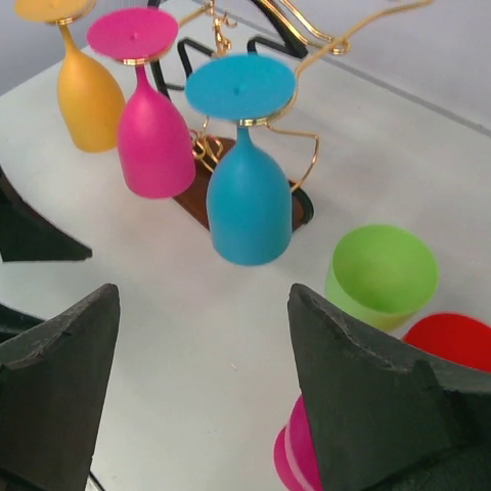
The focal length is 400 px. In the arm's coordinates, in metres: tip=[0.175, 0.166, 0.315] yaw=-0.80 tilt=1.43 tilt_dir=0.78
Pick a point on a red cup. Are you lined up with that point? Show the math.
Red cup: pixel (457, 338)
Where the gripper would land, going straight down: (229, 413)
Gap right in the image ≈ 0.178 m
Gap up in the image ≈ 0.029 m
Image right, in the arm's axes = (cos(yaw), sin(yaw)) = (cos(-0.80), sin(-0.80)) = (0.697, -0.717)
Image up, in the arm's axes = (-sin(yaw), cos(yaw)) = (0.717, 0.697)
Move = gap right * image right + gap up * image up = 0.178 * (0.697, -0.717) + 0.029 * (0.717, 0.697) = (0.145, -0.107) m
Goal = tip + move = (0.175, 0.166) + (0.145, -0.107) = (0.320, 0.059) m
Distance to move = sqrt(0.145^2 + (-0.107)^2) = 0.180 m
Lined up (within 0.02 m)? 0.180 >= 0.02, so no
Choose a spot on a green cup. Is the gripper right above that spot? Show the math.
Green cup: pixel (383, 275)
Where the gripper would land, going straight down: (229, 413)
Gap right in the image ≈ 0.149 m
Gap up in the image ≈ 0.102 m
Image right, in the arm's axes = (cos(yaw), sin(yaw)) = (cos(-0.80), sin(-0.80)) = (0.697, -0.717)
Image up, in the arm's axes = (-sin(yaw), cos(yaw)) = (0.717, 0.697)
Move = gap right * image right + gap up * image up = 0.149 * (0.697, -0.717) + 0.102 * (0.717, 0.697) = (0.177, -0.036) m
Goal = tip + move = (0.175, 0.166) + (0.177, -0.036) = (0.352, 0.130) m
Distance to move = sqrt(0.177^2 + (-0.036)^2) = 0.181 m
Lined up (within 0.02 m)? 0.181 >= 0.02, so no
